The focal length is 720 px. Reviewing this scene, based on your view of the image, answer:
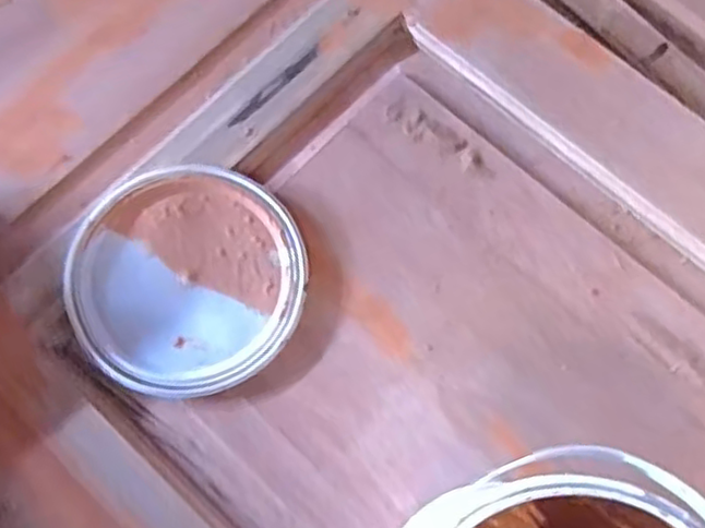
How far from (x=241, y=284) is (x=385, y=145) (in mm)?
162

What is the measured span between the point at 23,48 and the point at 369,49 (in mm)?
300

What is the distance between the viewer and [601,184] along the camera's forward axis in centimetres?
58.9

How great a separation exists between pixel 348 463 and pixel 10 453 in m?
0.24

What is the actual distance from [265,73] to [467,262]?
23.5 cm

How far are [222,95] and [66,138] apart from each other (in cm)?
13.3

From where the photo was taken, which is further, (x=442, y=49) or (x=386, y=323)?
(x=442, y=49)

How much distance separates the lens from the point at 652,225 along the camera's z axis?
58.1 centimetres

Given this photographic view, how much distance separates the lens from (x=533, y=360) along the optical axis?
0.54 m

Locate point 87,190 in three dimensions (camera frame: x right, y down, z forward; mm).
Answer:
(-215, -60, 587)

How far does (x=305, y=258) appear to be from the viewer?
0.56 m

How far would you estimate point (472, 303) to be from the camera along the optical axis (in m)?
0.55

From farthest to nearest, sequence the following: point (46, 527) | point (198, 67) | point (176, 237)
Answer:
point (198, 67), point (176, 237), point (46, 527)

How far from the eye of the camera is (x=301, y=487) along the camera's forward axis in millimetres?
516

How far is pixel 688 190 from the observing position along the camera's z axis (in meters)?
0.58

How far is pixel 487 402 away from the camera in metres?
0.53

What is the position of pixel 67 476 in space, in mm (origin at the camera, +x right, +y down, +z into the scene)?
(-200, 149, 508)

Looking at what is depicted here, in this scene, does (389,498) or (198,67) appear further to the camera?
(198,67)

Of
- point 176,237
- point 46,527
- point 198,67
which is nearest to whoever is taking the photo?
point 46,527

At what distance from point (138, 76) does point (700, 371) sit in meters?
0.51

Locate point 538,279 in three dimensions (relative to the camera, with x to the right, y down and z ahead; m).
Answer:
(0.142, 0.012, 0.551)

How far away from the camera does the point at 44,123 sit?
1.966ft
